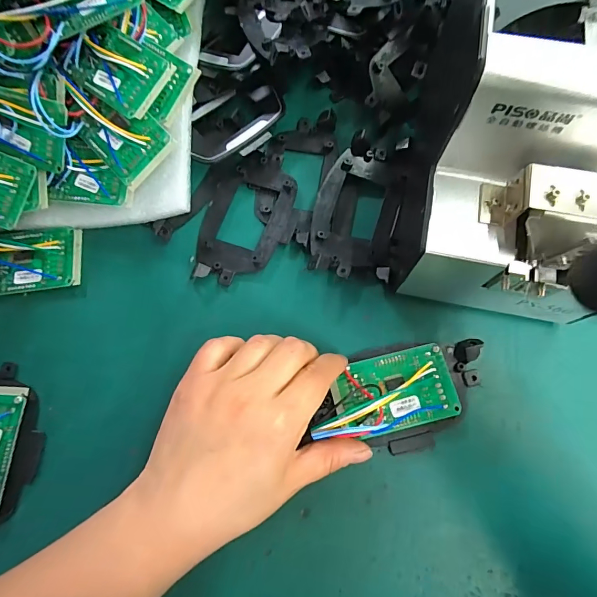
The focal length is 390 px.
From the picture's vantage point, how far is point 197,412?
211 mm

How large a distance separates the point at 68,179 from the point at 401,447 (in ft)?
1.022

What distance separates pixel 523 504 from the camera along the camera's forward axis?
25.1cm

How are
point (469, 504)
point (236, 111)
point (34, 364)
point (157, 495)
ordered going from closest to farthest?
point (157, 495) < point (469, 504) < point (34, 364) < point (236, 111)

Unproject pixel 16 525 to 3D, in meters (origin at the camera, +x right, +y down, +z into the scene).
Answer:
(-0.181, 0.146, 0.251)

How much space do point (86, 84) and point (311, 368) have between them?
26.4 cm

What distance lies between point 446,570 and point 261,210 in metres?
0.273

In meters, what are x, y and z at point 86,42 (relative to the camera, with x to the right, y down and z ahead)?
(-0.153, -0.185, 0.282)

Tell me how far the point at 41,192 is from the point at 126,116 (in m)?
0.086

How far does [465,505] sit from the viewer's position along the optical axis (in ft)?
0.821

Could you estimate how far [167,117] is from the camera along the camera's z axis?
11.95 inches

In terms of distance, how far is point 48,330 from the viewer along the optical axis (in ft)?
0.946

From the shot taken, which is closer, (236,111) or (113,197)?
(113,197)

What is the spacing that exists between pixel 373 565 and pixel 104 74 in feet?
1.247

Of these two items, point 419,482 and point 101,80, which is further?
point 101,80

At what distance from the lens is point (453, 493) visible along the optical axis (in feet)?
0.829

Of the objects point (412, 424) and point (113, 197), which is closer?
point (412, 424)

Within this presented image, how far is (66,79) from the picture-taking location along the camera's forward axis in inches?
11.19

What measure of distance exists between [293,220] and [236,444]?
175mm

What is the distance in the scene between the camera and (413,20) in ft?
1.058

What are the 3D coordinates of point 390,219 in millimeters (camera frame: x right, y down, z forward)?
(71, -61, 303)

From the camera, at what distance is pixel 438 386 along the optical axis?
263 millimetres

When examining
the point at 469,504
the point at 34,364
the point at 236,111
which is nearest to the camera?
the point at 469,504
